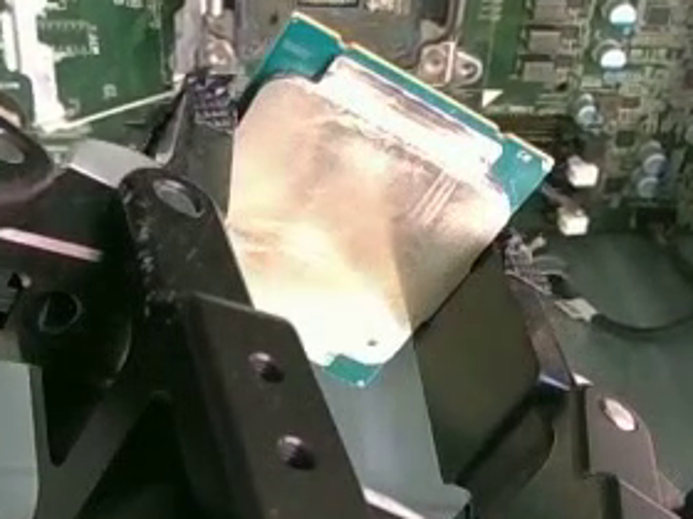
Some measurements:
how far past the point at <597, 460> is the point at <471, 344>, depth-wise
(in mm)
35
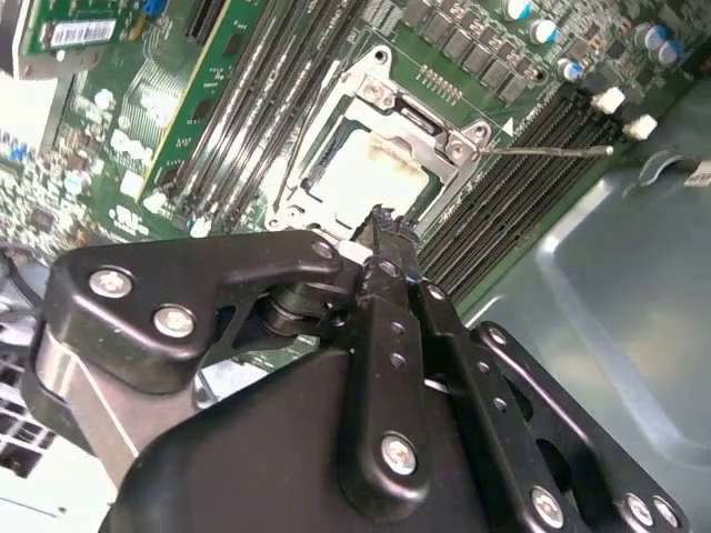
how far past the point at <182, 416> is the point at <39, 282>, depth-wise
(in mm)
191
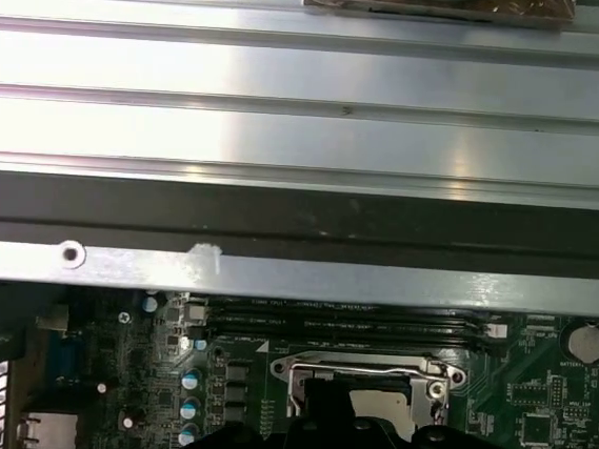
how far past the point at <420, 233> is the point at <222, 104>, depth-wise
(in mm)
180
